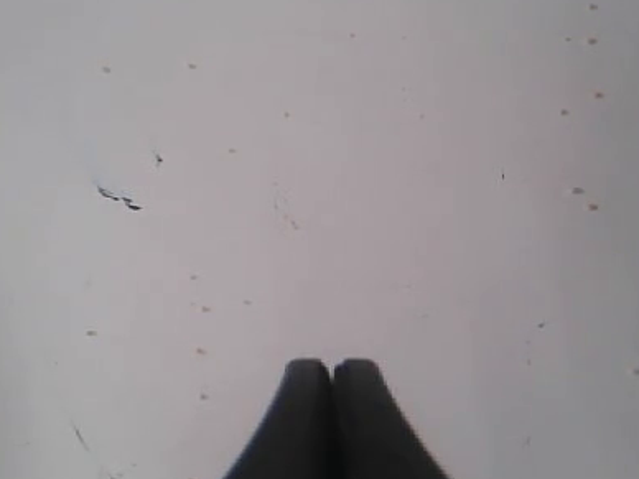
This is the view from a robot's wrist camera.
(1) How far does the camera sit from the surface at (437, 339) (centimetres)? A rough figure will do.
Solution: ~24 cm
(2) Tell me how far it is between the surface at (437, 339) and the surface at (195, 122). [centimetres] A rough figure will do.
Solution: ~10 cm
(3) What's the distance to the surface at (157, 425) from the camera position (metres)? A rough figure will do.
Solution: ~0.24 m
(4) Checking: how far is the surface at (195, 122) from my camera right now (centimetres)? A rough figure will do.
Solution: ~25 cm
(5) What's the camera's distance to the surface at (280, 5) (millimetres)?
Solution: ~249 mm
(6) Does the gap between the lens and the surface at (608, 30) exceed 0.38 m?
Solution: nope
